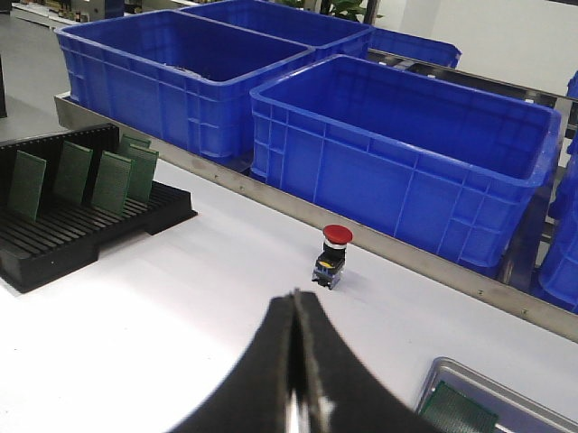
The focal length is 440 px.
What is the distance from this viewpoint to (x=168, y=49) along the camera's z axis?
1117 millimetres

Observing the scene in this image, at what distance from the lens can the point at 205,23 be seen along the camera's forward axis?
104.3 cm

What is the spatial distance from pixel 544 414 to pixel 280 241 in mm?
375

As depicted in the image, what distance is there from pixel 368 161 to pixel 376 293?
18.4 cm

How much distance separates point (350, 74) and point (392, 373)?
2.045ft

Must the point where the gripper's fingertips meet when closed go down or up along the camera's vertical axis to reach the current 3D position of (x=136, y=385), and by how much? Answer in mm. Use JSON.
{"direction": "down", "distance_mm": 130}

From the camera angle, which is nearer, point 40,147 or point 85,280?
point 85,280

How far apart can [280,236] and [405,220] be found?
18.6cm

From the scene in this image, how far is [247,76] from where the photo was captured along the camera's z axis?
0.755 meters

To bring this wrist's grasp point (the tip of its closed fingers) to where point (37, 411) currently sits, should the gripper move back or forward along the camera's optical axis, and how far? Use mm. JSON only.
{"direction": "forward", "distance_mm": 250}

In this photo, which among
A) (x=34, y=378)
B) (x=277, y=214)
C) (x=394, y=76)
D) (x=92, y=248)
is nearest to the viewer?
(x=34, y=378)

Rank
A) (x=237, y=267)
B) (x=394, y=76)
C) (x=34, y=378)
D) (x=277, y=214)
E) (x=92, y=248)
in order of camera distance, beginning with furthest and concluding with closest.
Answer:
(x=394, y=76), (x=277, y=214), (x=237, y=267), (x=92, y=248), (x=34, y=378)

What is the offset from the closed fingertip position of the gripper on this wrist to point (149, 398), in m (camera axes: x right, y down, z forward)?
(-0.123, 0.137, 0.278)

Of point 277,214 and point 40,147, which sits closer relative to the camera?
point 40,147

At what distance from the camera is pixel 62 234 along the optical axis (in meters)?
0.529

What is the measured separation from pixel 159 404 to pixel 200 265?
20.9 cm

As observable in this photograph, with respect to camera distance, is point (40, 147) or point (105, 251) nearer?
point (105, 251)

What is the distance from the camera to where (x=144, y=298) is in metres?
0.505

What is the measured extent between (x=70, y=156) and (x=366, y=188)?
0.417m

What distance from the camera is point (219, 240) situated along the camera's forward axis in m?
0.635

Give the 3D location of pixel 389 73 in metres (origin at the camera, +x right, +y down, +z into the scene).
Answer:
(0.201, -0.258, 0.867)

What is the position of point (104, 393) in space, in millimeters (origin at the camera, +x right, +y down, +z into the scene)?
(-158, 163, 391)

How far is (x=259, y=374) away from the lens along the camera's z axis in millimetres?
77

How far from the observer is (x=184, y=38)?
3.604 ft

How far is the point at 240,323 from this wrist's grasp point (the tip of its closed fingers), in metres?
0.395

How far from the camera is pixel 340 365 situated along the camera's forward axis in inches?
3.12

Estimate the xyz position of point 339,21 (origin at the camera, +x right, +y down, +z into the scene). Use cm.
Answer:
(14.2, -49.7, 120.1)
